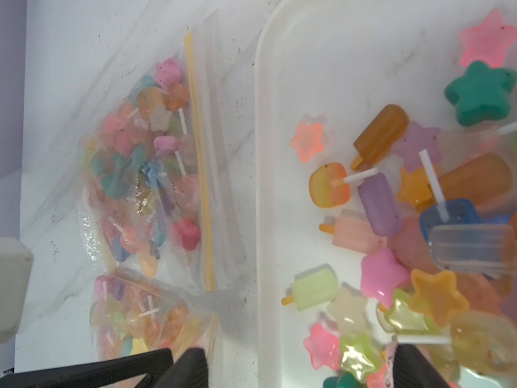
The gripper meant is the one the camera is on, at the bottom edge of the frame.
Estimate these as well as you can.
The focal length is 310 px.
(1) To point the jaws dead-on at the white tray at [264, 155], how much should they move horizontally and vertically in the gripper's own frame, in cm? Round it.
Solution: 2 left, 2 up
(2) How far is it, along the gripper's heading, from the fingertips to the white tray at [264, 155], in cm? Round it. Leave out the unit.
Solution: 11
